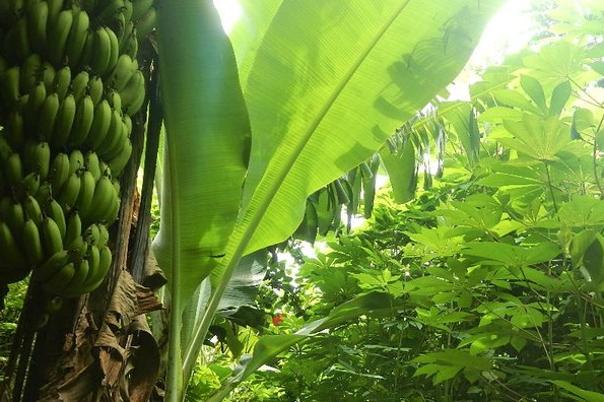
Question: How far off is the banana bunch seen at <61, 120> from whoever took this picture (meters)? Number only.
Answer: 1.60

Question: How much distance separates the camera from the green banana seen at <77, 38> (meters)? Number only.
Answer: 1.66

